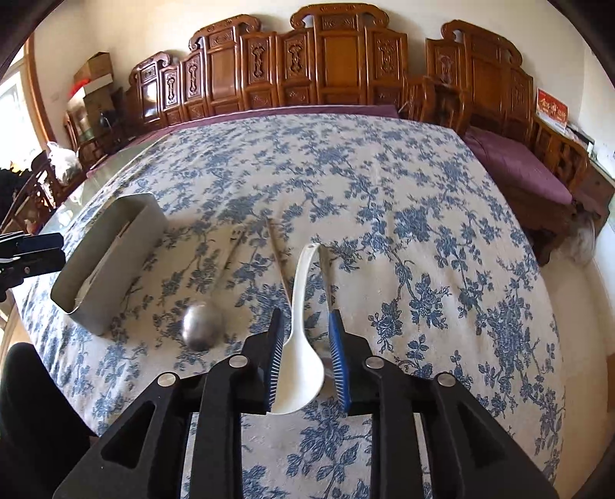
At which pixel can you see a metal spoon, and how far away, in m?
[202, 324], 0.203 m

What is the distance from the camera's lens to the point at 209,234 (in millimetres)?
287

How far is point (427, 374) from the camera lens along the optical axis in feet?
0.513

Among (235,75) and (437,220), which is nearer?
(437,220)

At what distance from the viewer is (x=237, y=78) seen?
3.464 ft

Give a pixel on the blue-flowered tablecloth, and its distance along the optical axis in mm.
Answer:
[384, 191], 313 mm

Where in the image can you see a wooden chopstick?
[278,261]

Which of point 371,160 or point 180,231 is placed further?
point 371,160

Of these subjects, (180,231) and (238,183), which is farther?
(238,183)

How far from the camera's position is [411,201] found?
29.5 centimetres

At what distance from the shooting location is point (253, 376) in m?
0.074

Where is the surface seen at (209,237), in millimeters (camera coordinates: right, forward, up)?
(-122, 282, 27)

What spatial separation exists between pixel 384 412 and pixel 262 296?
17.9 centimetres

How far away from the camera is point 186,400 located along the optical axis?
62 mm

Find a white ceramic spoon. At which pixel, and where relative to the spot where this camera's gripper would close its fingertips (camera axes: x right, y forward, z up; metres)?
(302, 329), offset (-0.004, 0.055, -0.020)

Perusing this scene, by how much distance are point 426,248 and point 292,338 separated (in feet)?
0.568

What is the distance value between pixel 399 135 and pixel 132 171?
28.49 inches

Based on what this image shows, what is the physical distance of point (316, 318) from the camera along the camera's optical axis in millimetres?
202

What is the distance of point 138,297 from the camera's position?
0.230 metres

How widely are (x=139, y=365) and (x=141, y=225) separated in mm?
176

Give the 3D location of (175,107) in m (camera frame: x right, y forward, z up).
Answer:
(-0.915, 1.226, 1.067)
